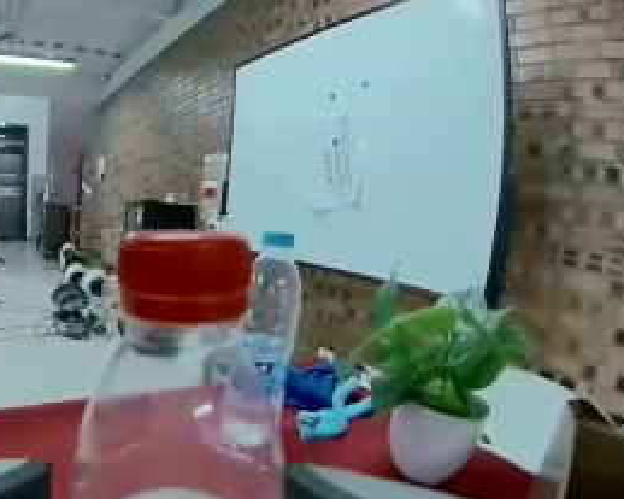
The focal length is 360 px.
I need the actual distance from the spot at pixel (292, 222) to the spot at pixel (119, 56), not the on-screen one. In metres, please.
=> Roughly 3.78 m
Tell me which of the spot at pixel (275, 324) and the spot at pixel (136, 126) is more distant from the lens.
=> The spot at pixel (136, 126)
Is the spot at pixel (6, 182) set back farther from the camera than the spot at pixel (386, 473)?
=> Yes
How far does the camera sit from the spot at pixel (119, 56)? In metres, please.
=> Roughly 3.69 m
